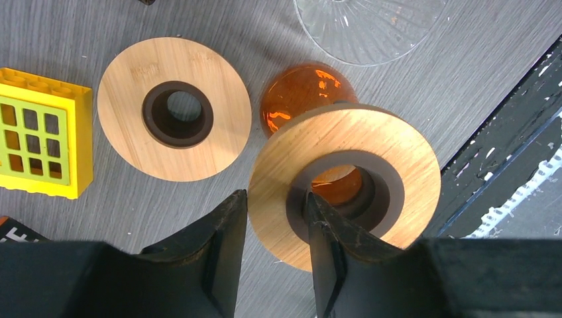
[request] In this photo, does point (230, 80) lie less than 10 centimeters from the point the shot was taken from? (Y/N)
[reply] N
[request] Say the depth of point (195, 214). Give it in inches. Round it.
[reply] 13 inches
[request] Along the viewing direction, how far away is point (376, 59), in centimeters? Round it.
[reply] 18 centimeters
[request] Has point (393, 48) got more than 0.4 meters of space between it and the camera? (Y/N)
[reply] N
